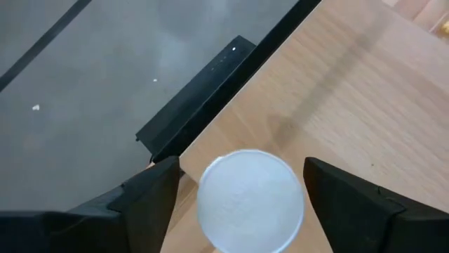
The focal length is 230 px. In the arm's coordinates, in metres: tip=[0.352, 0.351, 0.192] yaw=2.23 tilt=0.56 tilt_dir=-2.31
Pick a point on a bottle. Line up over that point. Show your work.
Bottle: at (250, 201)
Where the gripper would land: (246, 168)
Offset right in the picture ~ 0.002 m
Offset up in the picture ~ -0.013 m
Picture right, in the arm's axes = (cos(yaw), sin(yaw)) = (cos(2.23), sin(2.23)) = (-0.612, 0.790)
Picture up, in the arm's axes = (-sin(yaw), cos(yaw)) = (-0.790, -0.612)
Move = offset right * picture right + offset up * picture up = 0.002 * (-0.612, 0.790) + (-0.013) * (-0.790, -0.612) = (0.009, 0.010) m
Goal = tip + move = (0.352, 0.351) + (0.009, 0.010) = (0.361, 0.361) m
Length of the move = sqrt(0.009**2 + 0.010**2) = 0.013 m
Lined up to begin with (within 0.02 m)? 0.013 < 0.02, so yes
